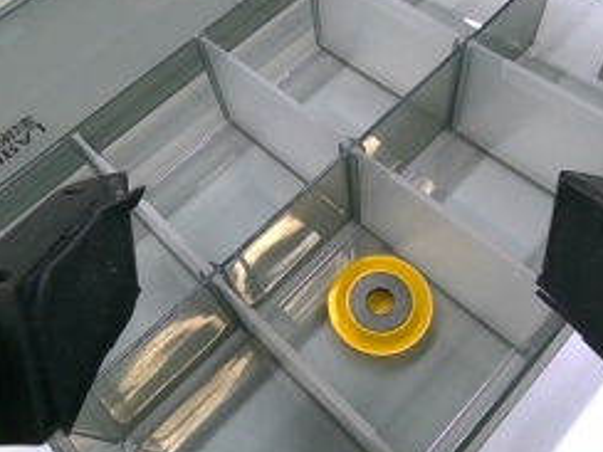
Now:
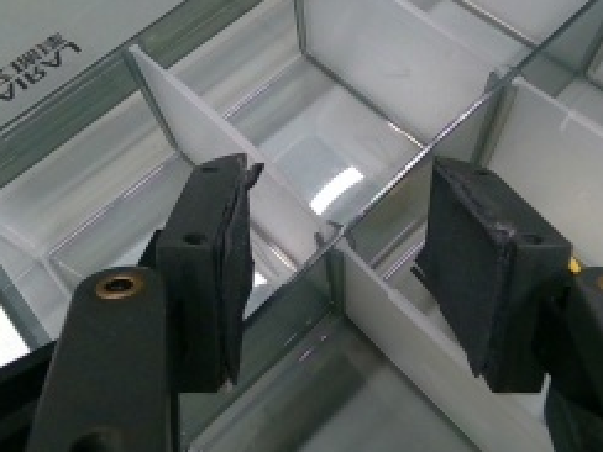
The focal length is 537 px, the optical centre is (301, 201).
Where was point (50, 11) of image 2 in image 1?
[27, 91]
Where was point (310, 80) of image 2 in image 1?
[236, 140]
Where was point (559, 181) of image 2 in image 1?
[402, 222]
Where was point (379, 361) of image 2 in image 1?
[277, 367]
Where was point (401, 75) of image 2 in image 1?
[292, 141]
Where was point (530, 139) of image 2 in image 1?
[376, 191]
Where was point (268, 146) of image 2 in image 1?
[198, 199]
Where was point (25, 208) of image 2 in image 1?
hidden
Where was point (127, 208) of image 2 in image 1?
hidden
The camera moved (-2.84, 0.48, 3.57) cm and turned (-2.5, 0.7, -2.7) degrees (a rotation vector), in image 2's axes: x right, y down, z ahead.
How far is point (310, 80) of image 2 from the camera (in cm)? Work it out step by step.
Same point in image 1: (236, 140)
Lens distortion: small
Without the rotation = (236, 140) rotated by (2.5, -0.7, 2.7) degrees = (232, 113)
Disparity in x = 232 − 310 = -78 px
Pixels from centre = 232 − 301 = -69 px
Depth = (focal length × move right − pixels from centre × move ahead) ÷ disparity = (537 × (-2.84) − (-69) × 3.57) ÷ (-78) = (-1525.08 − (-246.33)) ÷ (-78) = -1278.75 ÷ (-78) = 16.4 cm
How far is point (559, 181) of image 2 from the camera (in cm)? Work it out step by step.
Same point in image 1: (402, 222)
Lens distortion: small
Without the rotation = (402, 222) rotated by (2.5, -0.7, 2.7) degrees = (395, 203)
Disparity in x = 395 − 559 = -164 px
Pixels from centre = 395 − 301 = 94 px
Depth = (focal length × move right − pixels from centre × move ahead) ÷ disparity = (537 × (-2.84) − 94 × 3.57) ÷ (-164) = (-1525.08 − 335.58) ÷ (-164) = -1860.66 ÷ (-164) = 11.3 cm
